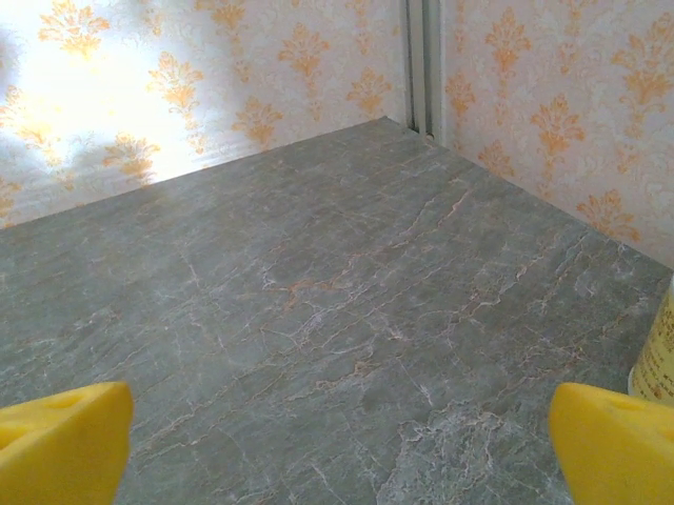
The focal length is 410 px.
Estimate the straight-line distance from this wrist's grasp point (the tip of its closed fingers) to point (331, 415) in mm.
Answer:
117

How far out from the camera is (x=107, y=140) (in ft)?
1.417

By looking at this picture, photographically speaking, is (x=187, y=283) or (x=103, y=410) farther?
(x=187, y=283)

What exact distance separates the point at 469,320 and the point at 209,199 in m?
0.287

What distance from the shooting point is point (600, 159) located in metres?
0.322

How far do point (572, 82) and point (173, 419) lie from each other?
36.9cm

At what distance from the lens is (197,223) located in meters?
0.376

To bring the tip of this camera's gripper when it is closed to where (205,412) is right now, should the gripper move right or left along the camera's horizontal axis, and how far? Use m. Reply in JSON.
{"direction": "left", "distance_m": 0.070}

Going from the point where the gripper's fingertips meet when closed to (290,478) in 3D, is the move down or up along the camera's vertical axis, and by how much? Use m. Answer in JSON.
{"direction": "down", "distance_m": 0.065}

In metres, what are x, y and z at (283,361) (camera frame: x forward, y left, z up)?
(0.232, 0.032, -0.063)

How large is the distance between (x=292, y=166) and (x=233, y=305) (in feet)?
0.704

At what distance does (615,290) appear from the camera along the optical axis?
0.783 feet

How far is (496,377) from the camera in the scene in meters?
0.205

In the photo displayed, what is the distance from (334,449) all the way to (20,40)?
440 mm

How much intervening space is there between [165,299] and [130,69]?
26.0 cm

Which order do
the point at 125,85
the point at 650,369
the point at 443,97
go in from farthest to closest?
1. the point at 443,97
2. the point at 125,85
3. the point at 650,369

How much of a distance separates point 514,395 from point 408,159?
28.1 cm

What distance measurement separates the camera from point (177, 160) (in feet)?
1.535

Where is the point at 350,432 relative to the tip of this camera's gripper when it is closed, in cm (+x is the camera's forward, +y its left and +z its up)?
(9.8, -0.4, -5.1)

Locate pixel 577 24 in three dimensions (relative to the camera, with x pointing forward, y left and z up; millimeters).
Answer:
(306, -177, 169)

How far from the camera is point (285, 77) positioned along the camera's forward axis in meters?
0.467

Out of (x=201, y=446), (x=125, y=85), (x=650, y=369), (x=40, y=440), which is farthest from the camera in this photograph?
(x=125, y=85)

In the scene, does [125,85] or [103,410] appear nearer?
[103,410]

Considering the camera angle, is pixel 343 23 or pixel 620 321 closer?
pixel 620 321

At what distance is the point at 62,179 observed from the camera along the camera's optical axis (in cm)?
43.4

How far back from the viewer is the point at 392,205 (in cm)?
35.3

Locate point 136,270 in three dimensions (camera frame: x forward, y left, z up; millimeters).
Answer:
(328, 164, -18)
